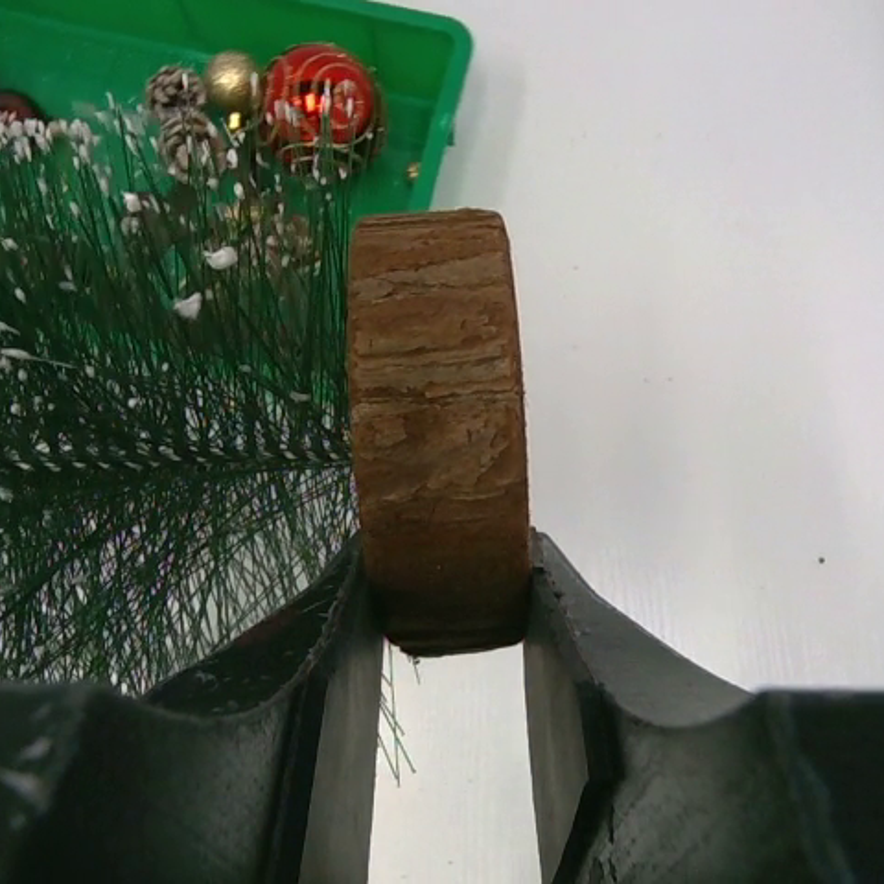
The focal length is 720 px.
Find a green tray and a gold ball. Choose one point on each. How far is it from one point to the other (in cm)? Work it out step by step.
Green tray: pixel (69, 54), depth ≈ 47.7 cm
Gold ball: pixel (232, 78), depth ≈ 44.2 cm
Difference across the image ≈ 12.7 cm
Depth difference = 47.7 - 44.2 = 3.5 cm
Total distance = sqrt(difference across the image^2 + depth difference^2) = sqrt(12.7^2 + 3.5^2) = 13.2 cm
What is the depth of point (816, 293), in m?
0.460
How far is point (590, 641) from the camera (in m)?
0.089
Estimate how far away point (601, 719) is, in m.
0.063
